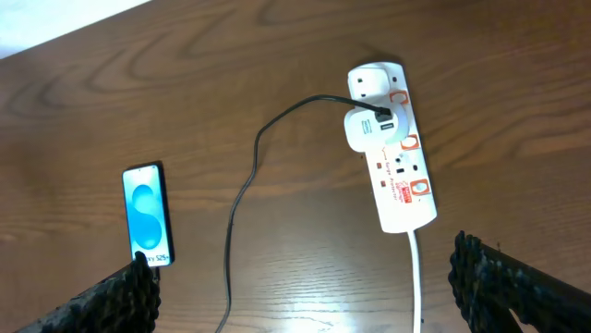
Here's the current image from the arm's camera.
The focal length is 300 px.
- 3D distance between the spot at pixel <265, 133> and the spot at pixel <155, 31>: 260 millimeters
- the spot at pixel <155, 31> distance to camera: 488 millimeters
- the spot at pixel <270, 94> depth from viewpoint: 430 millimeters
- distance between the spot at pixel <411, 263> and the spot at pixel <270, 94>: 292 millimeters
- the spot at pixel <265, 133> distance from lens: 430 millimeters
